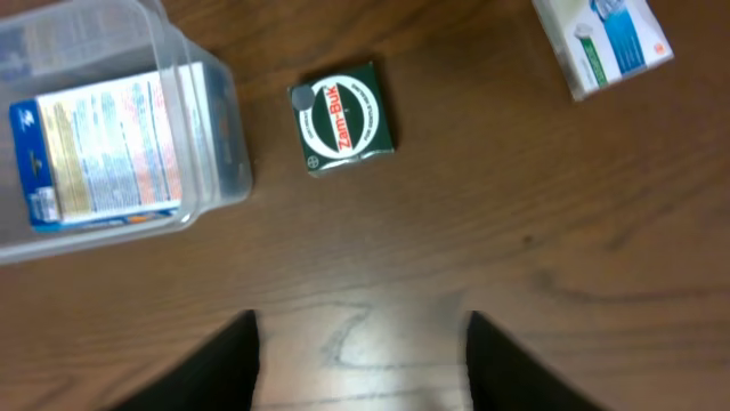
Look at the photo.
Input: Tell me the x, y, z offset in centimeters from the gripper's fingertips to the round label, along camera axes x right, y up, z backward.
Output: (-1.6, 8.9, -15.9)
